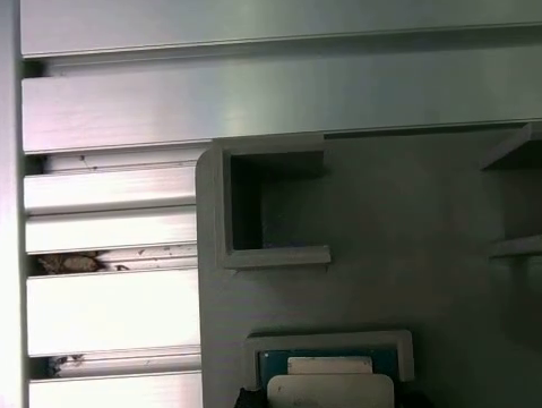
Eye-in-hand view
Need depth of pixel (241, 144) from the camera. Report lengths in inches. approximately 5.4 in
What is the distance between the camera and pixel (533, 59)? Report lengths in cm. approximately 17.6 cm
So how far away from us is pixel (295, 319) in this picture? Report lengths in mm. approximately 163 mm
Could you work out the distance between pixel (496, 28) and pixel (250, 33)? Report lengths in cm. approximately 10.0 cm
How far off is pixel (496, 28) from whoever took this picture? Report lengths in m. approximately 0.179 m
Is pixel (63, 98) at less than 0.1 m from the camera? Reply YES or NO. NO
